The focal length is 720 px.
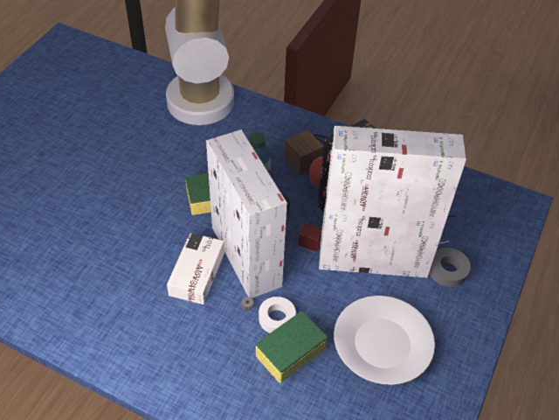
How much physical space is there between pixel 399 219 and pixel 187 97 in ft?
1.790

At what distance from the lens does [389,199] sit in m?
1.085

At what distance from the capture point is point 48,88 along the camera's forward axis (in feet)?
4.965

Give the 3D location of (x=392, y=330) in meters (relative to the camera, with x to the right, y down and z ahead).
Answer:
(0.181, 0.193, 1.162)

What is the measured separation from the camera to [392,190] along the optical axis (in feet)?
3.510

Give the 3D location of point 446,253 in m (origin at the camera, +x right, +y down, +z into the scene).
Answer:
(0.286, 0.074, 1.245)

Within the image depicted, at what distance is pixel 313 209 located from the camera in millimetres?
1323

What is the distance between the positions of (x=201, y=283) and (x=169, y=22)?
20.70 inches

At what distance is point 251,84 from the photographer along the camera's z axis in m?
2.942

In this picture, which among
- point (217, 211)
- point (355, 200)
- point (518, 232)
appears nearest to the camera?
point (355, 200)

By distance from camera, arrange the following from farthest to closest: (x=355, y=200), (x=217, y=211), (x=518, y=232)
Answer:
(x=518, y=232), (x=217, y=211), (x=355, y=200)

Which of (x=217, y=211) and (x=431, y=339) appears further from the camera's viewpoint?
(x=217, y=211)

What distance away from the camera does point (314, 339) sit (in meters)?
1.107

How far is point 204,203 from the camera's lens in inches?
50.68

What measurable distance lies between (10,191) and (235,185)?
0.511 m

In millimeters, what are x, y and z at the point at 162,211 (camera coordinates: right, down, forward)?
(-214, 2, 1310)

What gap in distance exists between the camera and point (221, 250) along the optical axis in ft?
4.023

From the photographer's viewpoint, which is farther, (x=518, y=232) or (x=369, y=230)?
(x=518, y=232)

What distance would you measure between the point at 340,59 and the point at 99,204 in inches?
63.65

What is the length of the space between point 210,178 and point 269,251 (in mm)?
160

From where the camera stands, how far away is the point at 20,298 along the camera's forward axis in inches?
46.57

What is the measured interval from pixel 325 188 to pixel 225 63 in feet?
1.028
